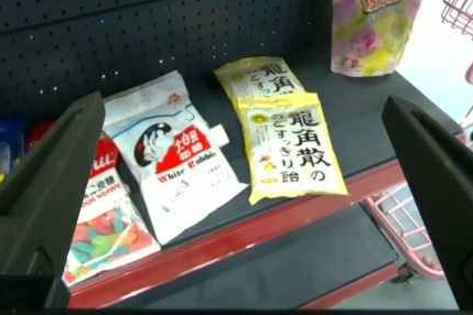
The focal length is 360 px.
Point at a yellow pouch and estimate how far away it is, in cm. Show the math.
Position in the image: (293, 165)
Opposite edges: (247, 152), (330, 141)
Size in the image = √((330 - 247)² + (152 - 141)²) = 84 px
Physical size ≈ 12.1 cm
Distance = focal length · physical size / size in the image = 360 · 12.1 / 84 = 51.9 cm
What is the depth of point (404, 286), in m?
0.897
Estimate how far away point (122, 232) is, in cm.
43.9
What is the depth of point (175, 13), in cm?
55.8
